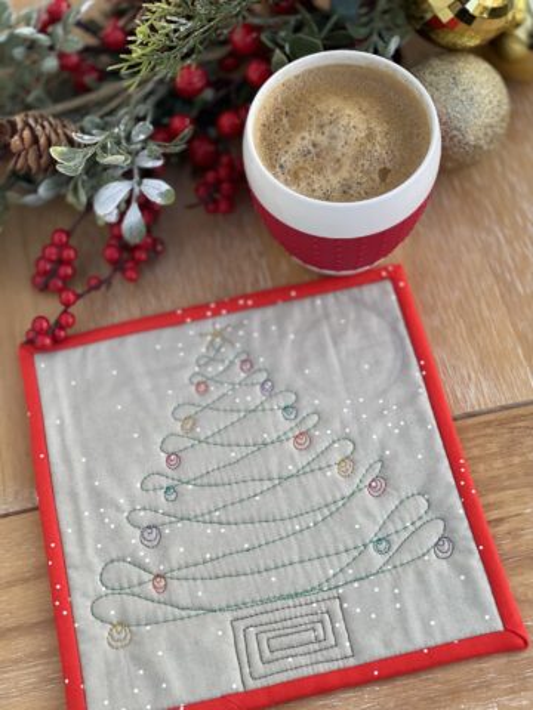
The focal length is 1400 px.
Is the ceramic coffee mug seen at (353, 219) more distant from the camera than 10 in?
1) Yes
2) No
1)

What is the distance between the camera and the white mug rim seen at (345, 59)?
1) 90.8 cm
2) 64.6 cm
2)

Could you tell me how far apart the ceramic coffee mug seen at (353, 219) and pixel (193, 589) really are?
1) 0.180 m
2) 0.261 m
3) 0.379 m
1)

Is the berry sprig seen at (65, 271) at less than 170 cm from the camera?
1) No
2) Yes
2)

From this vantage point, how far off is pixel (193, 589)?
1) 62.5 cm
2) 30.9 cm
1)

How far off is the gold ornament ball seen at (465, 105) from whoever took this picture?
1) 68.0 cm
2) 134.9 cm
1)

